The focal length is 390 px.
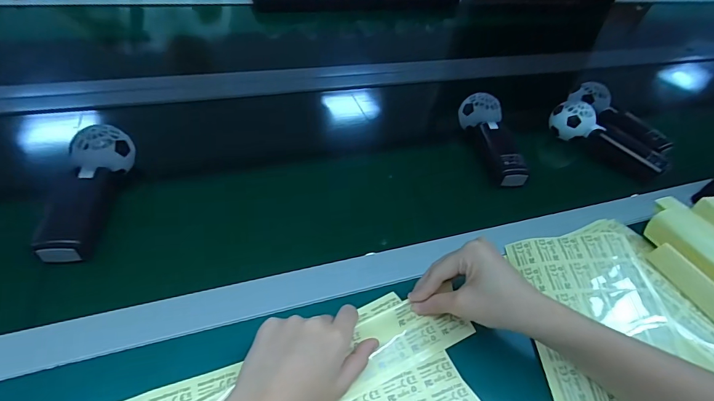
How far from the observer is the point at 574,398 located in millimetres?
317

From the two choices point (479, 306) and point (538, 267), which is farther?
point (538, 267)

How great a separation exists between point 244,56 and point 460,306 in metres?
1.081

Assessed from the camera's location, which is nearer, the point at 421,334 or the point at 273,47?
the point at 421,334

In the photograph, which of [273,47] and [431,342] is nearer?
[431,342]

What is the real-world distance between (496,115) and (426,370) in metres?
0.396

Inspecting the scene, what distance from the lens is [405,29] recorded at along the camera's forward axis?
1.141 meters

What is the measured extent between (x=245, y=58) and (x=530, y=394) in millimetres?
1133

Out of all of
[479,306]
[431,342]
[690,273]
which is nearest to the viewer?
[479,306]

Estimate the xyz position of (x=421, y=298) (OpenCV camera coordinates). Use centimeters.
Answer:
(5.8, 8.8, 35.0)

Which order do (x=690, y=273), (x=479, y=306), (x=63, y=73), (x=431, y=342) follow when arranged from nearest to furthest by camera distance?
1. (x=479, y=306)
2. (x=431, y=342)
3. (x=690, y=273)
4. (x=63, y=73)

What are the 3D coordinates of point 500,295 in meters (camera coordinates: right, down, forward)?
(0.115, 0.076, 0.312)

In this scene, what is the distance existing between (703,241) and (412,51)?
94.6 cm

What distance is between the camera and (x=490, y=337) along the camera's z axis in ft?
1.197

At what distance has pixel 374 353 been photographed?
331 mm

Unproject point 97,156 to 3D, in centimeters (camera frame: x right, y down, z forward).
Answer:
(-28.6, -4.9, 43.2)

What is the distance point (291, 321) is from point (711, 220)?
468 millimetres

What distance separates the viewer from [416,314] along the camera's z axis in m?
0.359

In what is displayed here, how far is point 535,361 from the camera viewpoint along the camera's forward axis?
1.138ft

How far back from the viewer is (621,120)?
0.661 m

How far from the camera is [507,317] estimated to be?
30.9 cm

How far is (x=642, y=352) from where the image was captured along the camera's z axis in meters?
0.295

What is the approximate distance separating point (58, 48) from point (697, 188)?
4.542ft
